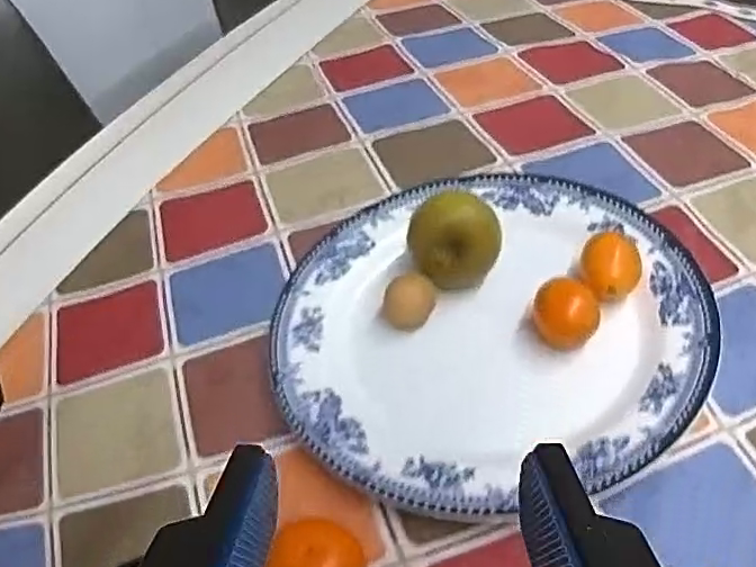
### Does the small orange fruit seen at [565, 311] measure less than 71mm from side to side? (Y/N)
Y

